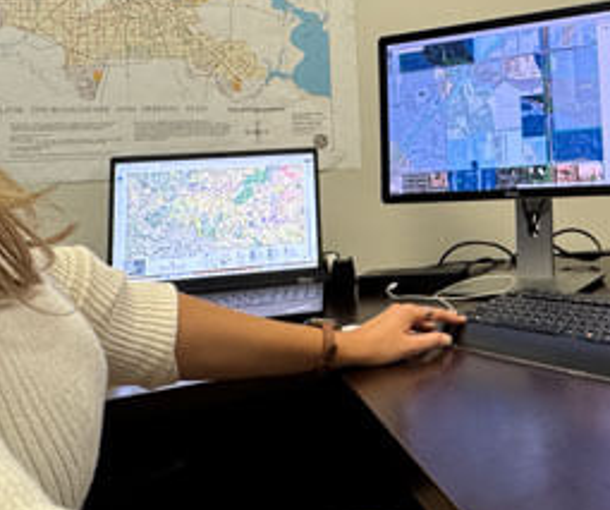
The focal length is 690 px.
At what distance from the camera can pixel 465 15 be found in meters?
1.71

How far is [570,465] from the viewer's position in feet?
1.68

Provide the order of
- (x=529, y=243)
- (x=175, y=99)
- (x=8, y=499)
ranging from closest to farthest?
1. (x=8, y=499)
2. (x=529, y=243)
3. (x=175, y=99)

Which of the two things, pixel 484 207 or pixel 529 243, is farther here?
pixel 484 207

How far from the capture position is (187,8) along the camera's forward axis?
1.57m

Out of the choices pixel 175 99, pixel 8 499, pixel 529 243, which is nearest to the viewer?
pixel 8 499

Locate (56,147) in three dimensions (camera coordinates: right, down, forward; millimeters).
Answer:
(-515, -243, 1558)

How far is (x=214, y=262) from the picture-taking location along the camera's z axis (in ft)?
4.73

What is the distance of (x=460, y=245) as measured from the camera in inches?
65.2

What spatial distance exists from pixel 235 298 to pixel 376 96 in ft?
2.11

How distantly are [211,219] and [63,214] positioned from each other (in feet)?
1.08

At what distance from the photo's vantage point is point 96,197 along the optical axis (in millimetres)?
1581

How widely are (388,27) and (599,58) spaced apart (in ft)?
2.27

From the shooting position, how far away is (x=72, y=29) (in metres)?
1.53

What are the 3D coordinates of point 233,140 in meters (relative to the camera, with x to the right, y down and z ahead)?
(-0.16, -0.27, 1.62)

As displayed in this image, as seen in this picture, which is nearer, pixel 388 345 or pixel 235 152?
pixel 388 345

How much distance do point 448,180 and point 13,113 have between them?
917mm

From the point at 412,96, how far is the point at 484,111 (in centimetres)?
17

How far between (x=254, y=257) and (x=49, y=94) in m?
0.56

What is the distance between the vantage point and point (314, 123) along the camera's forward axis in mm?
1658

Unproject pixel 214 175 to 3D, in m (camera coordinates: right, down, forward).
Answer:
(-0.18, -0.17, 1.46)

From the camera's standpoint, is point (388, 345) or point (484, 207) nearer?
point (388, 345)

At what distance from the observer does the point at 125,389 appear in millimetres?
1019
